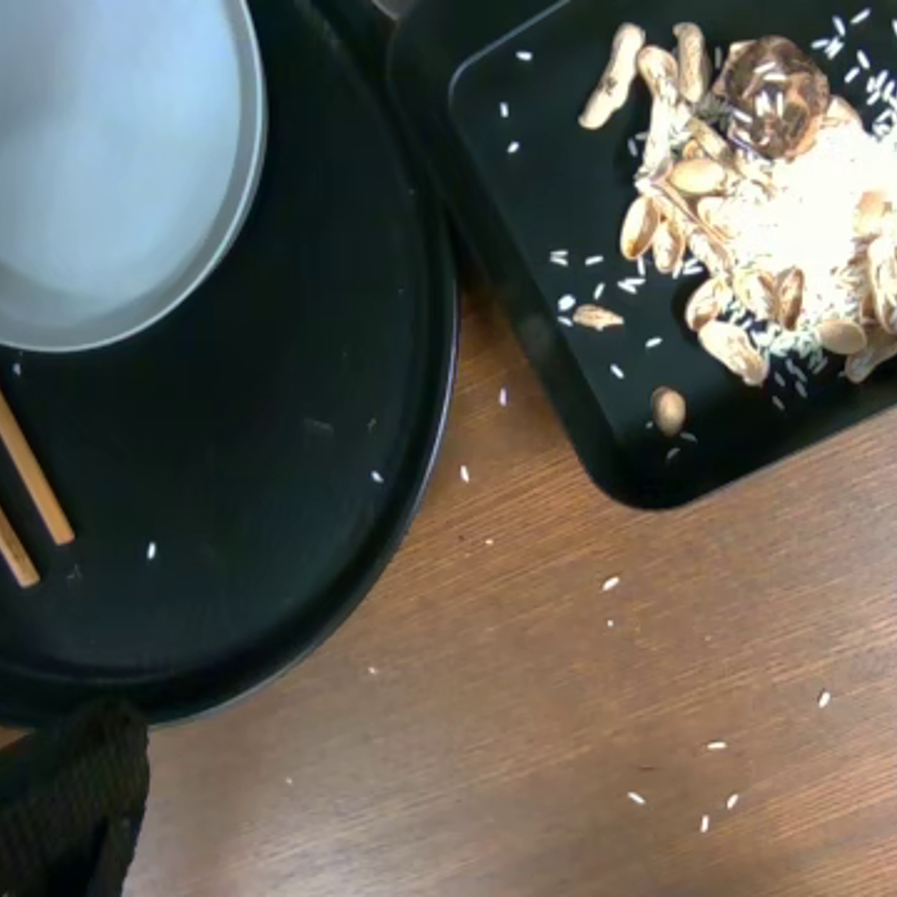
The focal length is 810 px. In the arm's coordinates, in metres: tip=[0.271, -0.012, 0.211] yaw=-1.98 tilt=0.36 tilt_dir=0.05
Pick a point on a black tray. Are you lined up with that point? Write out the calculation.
Black tray: at (534, 200)
Spot straight below the gripper: (618, 491)
Error right in the picture ≈ -0.034 m
Error up in the picture ≈ 0.103 m
Picture right, in the arm's axes = (cos(yaw), sin(yaw)) = (cos(-1.98), sin(-1.98)) = (-0.398, -0.917)
Picture up, in the arm's axes = (-sin(yaw), cos(yaw)) = (0.917, -0.398)
Move = error right * picture right + error up * picture up = -0.034 * (-0.398, -0.917) + 0.103 * (0.917, -0.398) = (0.108, -0.010) m
New position = tip + move = (0.271, -0.012) + (0.108, -0.010) = (0.379, -0.022) m
Distance to move = sqrt(0.108^2 + (-0.010)^2) = 0.108 m
Lined up (within 0.02 m)? 0.108 >= 0.02, so no
